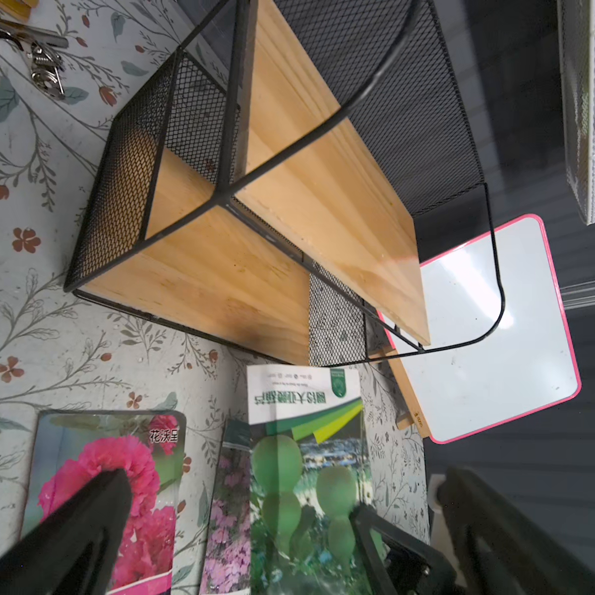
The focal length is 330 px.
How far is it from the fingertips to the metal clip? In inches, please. 13.0 inches.
